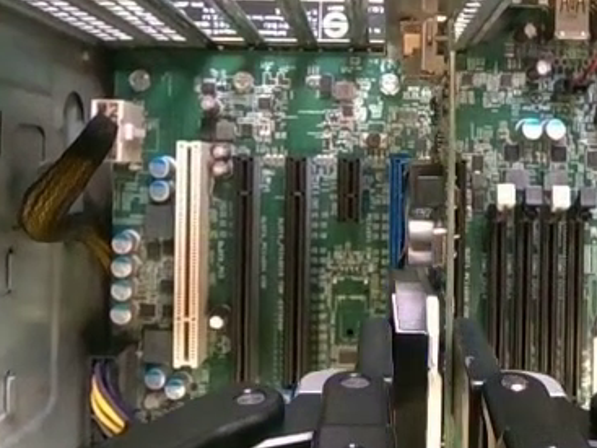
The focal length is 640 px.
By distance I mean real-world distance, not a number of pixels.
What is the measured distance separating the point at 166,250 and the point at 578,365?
169 mm

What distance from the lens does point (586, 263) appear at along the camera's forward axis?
9.66 inches

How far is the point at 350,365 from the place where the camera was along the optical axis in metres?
0.26

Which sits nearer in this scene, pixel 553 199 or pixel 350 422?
pixel 350 422

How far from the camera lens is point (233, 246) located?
0.26 meters

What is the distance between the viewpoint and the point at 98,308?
271 mm

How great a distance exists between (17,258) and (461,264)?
154 millimetres

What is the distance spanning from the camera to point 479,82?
24.6 cm

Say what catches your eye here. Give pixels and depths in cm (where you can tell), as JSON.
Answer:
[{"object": "gpu", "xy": [413, 424]}, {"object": "green motherboard", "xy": [308, 98], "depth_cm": 25.5}]

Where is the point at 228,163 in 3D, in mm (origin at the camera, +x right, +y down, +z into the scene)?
(-27, -24, 255)

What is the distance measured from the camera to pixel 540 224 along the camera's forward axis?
0.24m

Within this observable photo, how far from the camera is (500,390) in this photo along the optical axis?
4.35 inches

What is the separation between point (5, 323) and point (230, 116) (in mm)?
108

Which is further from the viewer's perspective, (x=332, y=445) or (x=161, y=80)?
(x=161, y=80)

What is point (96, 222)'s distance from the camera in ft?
0.85

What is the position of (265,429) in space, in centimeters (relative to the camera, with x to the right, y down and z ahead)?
(-0.5, 3.2, 10.3)

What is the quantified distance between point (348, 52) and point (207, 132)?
65 millimetres

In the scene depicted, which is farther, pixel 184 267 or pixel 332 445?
pixel 184 267
